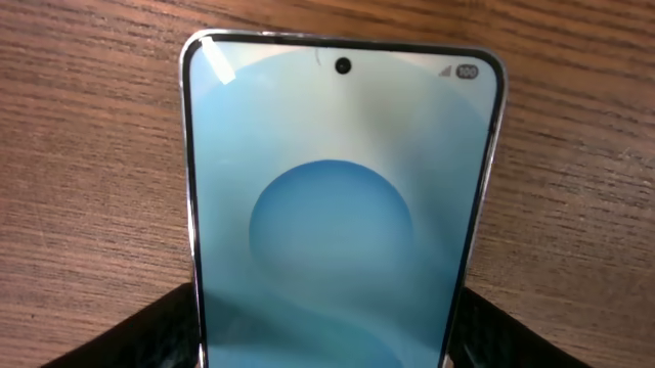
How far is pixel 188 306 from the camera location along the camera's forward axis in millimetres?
87

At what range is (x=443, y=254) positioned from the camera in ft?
0.279

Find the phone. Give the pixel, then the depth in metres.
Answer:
(333, 204), 0.080 metres

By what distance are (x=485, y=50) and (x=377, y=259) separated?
0.056 m

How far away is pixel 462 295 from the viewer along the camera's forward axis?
0.089 meters

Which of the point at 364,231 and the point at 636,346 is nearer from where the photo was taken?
the point at 364,231

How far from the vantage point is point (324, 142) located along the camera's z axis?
7.6cm

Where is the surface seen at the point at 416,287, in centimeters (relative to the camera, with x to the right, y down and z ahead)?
(2.3, 2.7, 8.7)

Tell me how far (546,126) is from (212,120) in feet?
0.266

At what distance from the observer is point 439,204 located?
0.081m

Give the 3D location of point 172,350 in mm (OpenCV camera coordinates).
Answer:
(-38, 40, 80)

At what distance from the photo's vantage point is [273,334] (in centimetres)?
9.0

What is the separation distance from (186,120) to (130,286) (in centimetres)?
5.5

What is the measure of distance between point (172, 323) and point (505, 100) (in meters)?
0.096

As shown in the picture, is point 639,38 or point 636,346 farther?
point 636,346

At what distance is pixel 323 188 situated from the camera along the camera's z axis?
0.079 meters

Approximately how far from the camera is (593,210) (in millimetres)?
89

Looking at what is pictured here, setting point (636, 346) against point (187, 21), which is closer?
point (187, 21)
